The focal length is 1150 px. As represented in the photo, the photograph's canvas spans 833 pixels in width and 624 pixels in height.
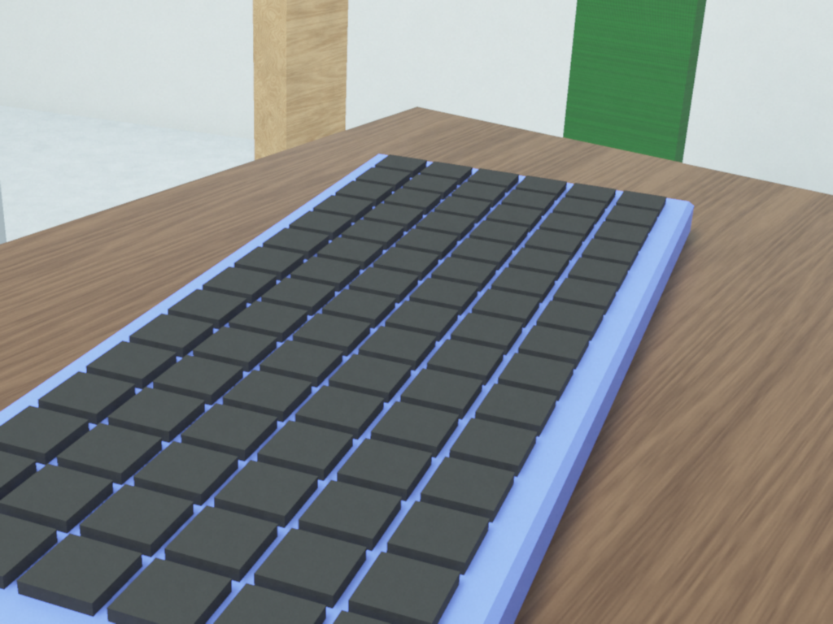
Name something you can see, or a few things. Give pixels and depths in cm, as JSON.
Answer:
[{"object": "keyboard", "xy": [341, 411], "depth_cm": 27.0}]

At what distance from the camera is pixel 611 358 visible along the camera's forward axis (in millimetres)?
310

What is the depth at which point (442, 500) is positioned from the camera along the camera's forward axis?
23.9 cm

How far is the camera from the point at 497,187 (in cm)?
43.0

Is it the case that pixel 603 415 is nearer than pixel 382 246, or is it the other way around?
pixel 603 415

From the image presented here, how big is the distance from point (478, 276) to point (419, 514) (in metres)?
0.129

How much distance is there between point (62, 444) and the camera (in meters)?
0.253

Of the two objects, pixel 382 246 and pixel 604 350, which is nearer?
pixel 604 350

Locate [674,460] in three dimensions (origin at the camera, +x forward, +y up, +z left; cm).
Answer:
(29.0, -3.7, -6.5)

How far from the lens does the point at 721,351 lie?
0.350 meters

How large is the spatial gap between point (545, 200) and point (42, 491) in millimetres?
235

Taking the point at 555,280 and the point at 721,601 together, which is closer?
the point at 721,601

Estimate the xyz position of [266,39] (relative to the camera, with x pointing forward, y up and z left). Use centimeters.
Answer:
(241.4, 57.1, 31.4)

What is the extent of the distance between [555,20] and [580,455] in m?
3.238

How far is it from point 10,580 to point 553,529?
113mm

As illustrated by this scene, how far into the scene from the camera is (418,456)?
0.254 m

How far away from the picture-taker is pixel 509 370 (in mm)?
294

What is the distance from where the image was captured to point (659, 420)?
0.309 m
